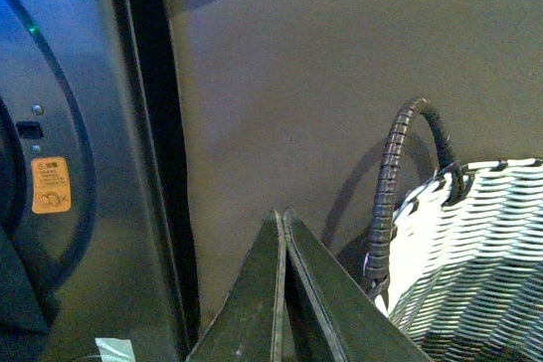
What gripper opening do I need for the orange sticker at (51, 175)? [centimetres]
3.4 cm
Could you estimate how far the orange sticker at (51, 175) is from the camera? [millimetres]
350 mm
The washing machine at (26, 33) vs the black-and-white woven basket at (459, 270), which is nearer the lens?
The washing machine
